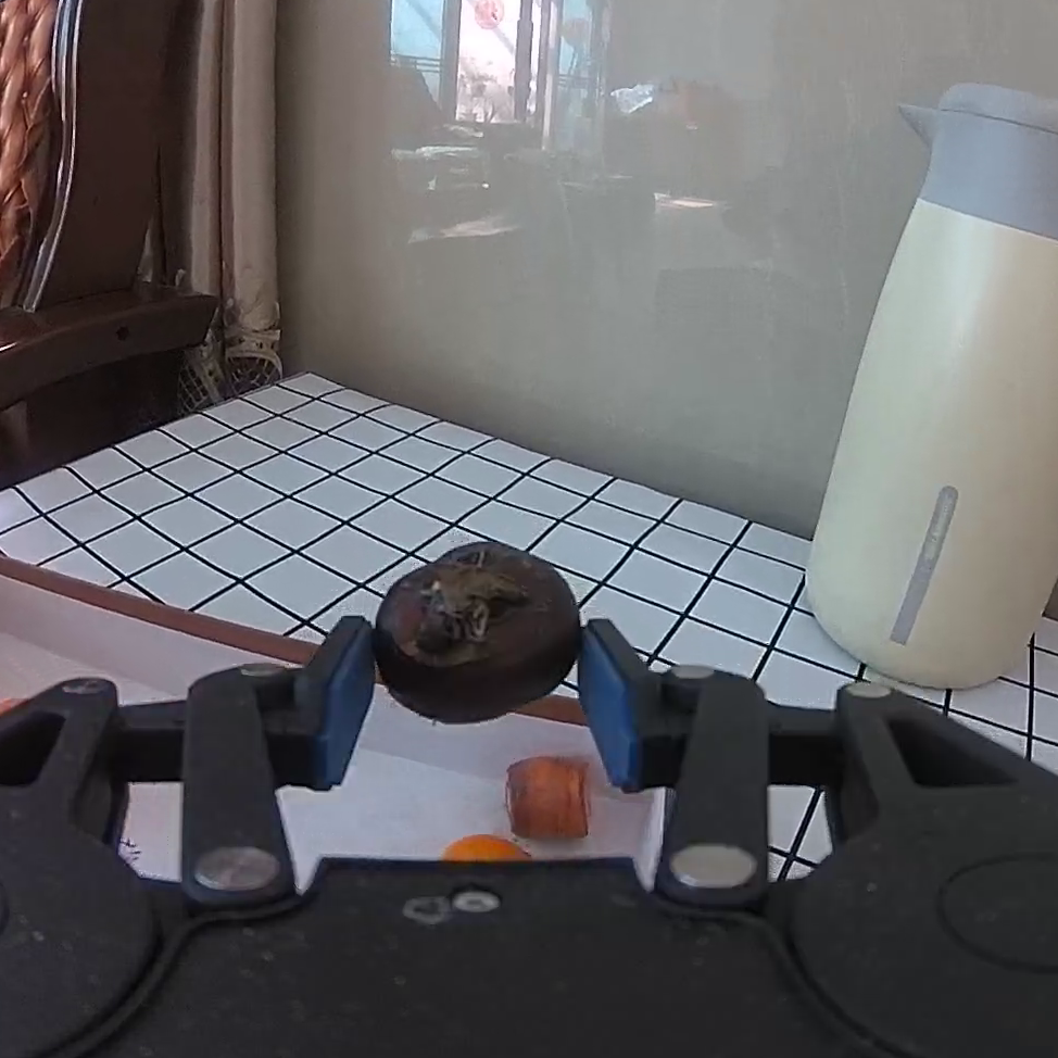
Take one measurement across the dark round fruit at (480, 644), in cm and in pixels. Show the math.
True span ≈ 3.2 cm
Edge pixels: (435, 561), (518, 711)
Apparent span = √((518 - 435)² + (711 - 561)²) = 171 px
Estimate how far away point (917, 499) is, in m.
0.315
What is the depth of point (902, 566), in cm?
32.5
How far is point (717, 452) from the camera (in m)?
0.517
